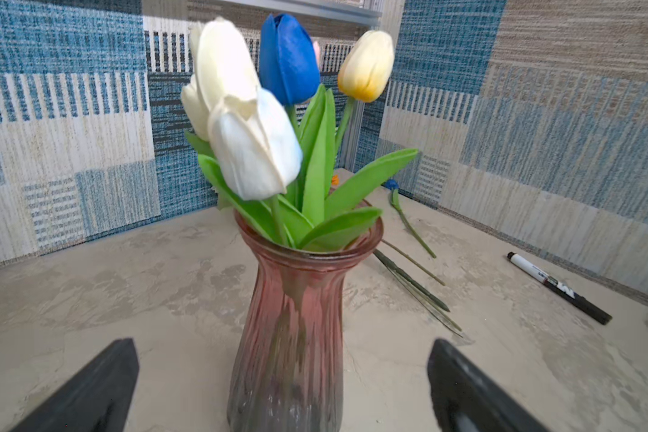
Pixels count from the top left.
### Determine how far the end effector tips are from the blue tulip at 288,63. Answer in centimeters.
11.7 cm

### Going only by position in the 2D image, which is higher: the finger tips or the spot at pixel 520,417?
the finger tips

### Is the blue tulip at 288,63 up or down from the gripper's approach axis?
up

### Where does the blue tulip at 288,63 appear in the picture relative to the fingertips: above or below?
above

